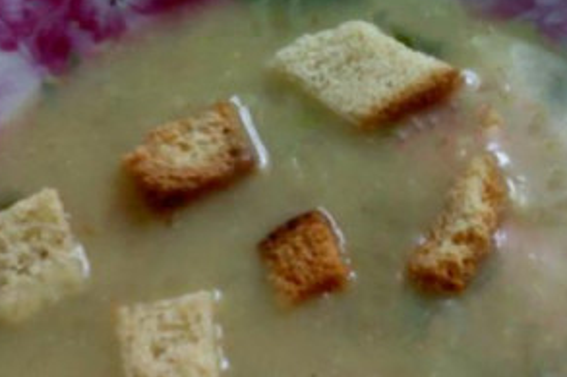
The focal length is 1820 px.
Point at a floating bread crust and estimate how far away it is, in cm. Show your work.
Position in the image: (364, 74)
Edges: (275, 57), (453, 89)
Apparent size = sqrt((453 - 275)^2 + (89 - 57)^2) = 181 px
Actual size ≈ 3.5 cm
Depth = focal length * actual size / apparent size = 1820 * 3.5 / 181 = 35.2 cm
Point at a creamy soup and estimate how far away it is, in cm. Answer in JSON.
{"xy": [318, 348], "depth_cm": 32.6}
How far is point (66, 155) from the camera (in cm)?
34.8
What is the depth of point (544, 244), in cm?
33.6
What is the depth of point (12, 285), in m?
0.330
